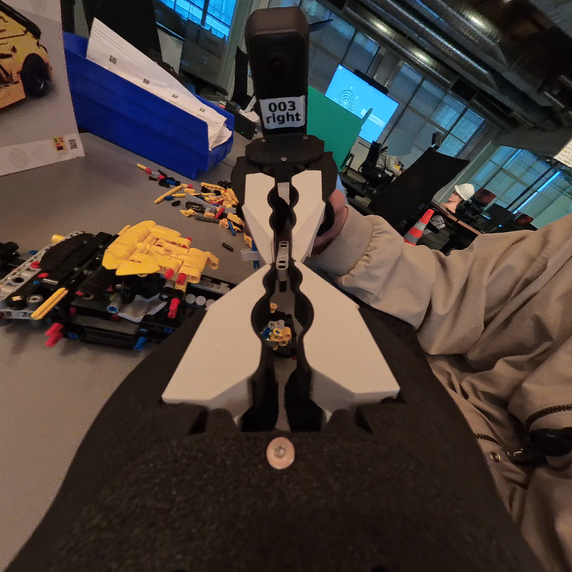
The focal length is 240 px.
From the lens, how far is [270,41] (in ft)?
0.533

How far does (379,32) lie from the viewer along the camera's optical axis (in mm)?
4619

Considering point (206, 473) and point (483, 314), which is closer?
point (206, 473)

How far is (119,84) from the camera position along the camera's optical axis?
35.6 cm

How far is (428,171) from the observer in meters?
1.186

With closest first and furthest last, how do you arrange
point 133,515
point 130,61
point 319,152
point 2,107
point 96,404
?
point 133,515 < point 96,404 < point 319,152 < point 2,107 < point 130,61

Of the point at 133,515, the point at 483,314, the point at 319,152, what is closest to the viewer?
the point at 133,515

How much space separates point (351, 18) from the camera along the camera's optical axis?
15.307ft

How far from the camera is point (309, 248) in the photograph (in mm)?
166

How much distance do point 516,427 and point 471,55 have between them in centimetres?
619.7

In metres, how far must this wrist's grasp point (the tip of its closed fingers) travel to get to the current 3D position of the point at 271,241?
0.021

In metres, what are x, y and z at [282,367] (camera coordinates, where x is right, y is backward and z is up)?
(-0.003, -0.233, -0.079)

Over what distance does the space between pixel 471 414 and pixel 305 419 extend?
0.286 m

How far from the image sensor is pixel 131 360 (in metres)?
0.179

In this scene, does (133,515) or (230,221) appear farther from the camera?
(230,221)

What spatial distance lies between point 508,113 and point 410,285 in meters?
7.355

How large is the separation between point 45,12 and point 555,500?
2.300ft

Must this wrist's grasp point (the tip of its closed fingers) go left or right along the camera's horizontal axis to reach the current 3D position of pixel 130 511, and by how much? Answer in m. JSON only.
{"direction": "left", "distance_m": 0.027}

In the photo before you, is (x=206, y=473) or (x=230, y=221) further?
(x=230, y=221)

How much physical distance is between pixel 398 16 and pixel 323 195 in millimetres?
6139

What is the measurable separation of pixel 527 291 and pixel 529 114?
261.60 inches

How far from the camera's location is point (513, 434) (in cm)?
31.2

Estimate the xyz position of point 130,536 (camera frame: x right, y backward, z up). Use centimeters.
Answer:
(-2.5, -3.9, -4.1)

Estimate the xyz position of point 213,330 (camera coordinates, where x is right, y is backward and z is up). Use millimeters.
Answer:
(-26, -85, -16)

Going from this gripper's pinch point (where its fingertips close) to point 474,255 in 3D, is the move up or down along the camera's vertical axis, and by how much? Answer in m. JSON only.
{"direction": "up", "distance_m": 0.035}

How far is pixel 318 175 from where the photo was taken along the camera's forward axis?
199 mm

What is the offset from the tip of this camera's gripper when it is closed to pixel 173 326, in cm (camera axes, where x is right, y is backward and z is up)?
(-8.4, -2.7, -4.5)
